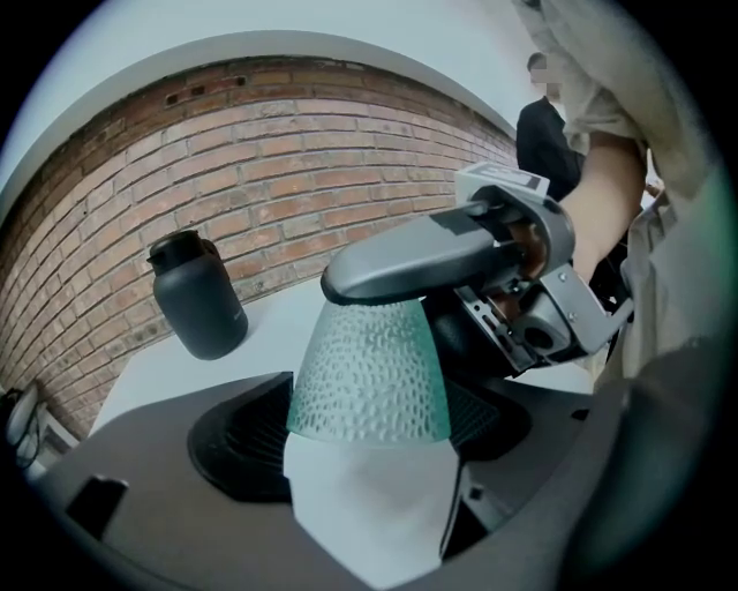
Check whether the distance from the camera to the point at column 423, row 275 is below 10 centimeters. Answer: Yep
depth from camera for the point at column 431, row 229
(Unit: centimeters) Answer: 9.2 centimeters
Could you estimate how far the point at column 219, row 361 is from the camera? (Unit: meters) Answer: 0.238 meters
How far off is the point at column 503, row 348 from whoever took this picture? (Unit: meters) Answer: 0.114 meters
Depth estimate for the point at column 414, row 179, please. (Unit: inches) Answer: 23.3 inches
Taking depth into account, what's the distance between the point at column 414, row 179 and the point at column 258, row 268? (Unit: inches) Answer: 24.6 inches
